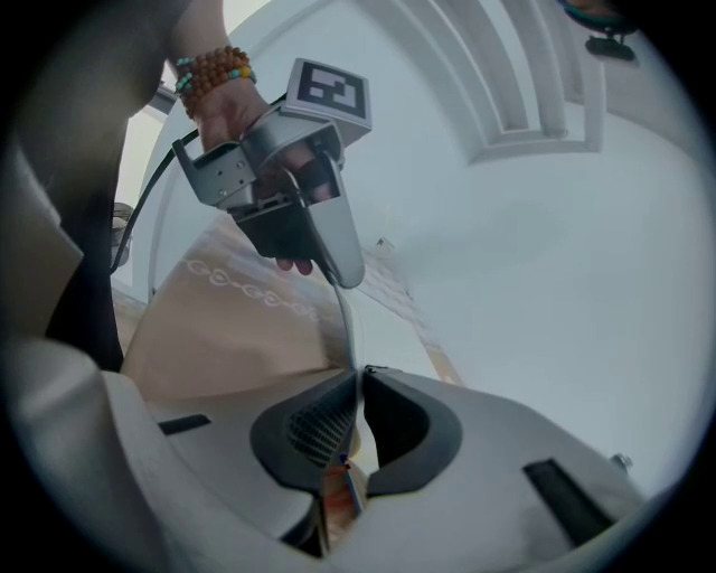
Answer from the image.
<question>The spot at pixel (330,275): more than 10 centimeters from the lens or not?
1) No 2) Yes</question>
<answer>2</answer>
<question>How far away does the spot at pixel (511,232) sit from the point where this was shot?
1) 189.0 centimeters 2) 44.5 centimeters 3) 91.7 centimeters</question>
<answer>2</answer>
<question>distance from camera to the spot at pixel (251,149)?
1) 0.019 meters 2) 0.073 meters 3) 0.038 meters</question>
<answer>2</answer>
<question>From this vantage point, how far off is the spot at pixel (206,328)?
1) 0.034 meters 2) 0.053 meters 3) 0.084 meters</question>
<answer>3</answer>
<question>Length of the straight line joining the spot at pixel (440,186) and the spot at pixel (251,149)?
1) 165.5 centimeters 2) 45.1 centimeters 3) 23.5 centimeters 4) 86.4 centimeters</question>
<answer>4</answer>
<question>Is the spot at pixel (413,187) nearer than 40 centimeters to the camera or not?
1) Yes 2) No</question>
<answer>2</answer>
